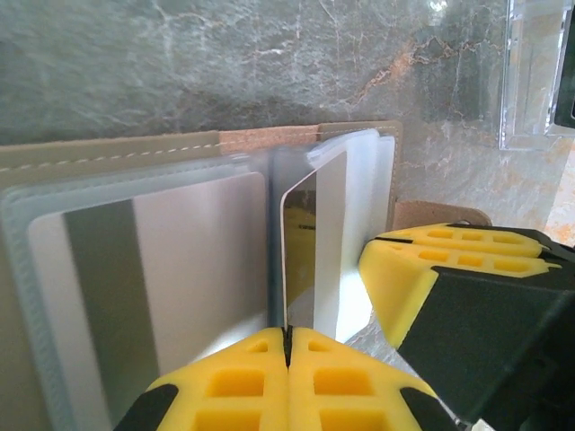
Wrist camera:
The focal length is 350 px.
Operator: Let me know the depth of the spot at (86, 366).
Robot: 8.1 centimeters
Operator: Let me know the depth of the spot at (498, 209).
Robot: 32.6 centimeters
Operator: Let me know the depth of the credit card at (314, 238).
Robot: 12.5 centimeters
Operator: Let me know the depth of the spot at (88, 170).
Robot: 7.5 centimeters
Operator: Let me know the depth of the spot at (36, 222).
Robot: 6.8 centimeters
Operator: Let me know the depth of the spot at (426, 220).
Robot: 17.9 centimeters
